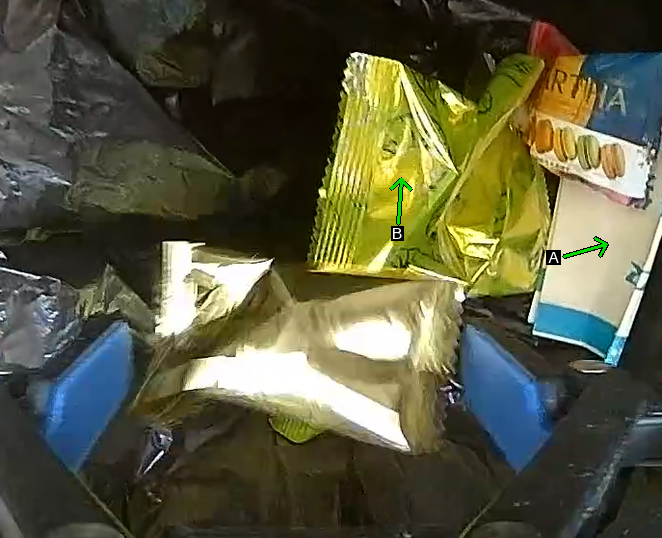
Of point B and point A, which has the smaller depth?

point B

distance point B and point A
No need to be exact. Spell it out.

twelve centimetres

